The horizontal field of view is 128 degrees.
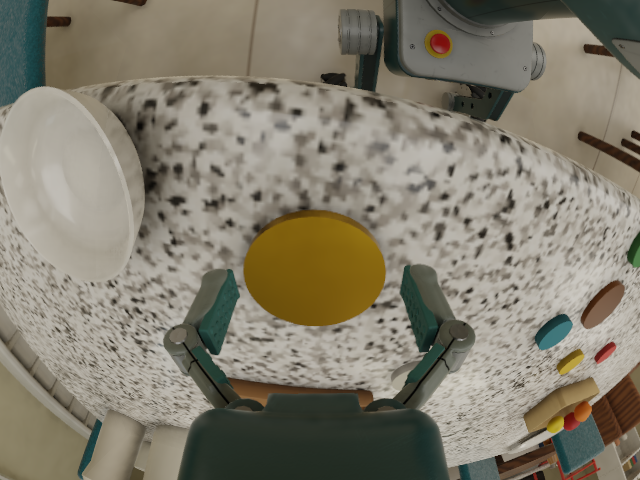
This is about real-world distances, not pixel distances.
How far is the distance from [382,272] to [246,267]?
0.288 ft

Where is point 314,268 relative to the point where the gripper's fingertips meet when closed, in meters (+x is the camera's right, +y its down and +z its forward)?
(-0.003, 0.001, 0.061)

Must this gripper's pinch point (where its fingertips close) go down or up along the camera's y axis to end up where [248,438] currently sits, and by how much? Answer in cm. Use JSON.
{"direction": "down", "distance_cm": 2.3}

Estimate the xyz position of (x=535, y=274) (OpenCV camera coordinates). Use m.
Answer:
(0.186, 0.030, 0.197)

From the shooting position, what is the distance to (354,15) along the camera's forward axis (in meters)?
0.370

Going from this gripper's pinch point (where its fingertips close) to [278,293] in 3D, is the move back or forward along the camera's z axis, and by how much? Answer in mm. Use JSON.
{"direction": "forward", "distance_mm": 73}

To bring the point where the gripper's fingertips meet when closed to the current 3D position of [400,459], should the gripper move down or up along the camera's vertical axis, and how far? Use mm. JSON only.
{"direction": "down", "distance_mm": 25}

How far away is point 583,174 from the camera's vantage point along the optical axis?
6.08 inches

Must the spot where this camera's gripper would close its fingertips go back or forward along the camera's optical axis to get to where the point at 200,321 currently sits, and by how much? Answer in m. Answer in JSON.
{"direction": "back", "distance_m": 0.027}

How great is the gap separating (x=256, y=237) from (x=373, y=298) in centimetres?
9.0

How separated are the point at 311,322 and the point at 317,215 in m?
0.089

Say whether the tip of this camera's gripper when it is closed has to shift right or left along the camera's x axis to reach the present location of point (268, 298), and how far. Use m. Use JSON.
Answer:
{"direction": "left", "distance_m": 0.035}

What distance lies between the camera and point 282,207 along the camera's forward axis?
0.546 ft

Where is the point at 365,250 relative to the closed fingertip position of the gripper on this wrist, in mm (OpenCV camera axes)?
(28, -11, 53)

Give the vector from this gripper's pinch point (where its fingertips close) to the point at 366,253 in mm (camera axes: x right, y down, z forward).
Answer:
(29, -9, 54)

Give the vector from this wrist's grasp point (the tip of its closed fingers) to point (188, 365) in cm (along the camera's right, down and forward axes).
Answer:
(-4.1, 2.3, -4.1)

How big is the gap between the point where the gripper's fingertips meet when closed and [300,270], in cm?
6.3

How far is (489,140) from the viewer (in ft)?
0.479

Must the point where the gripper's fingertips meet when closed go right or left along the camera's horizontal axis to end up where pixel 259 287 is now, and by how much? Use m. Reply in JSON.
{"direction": "left", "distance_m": 0.040}

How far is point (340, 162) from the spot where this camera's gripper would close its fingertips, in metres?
0.068
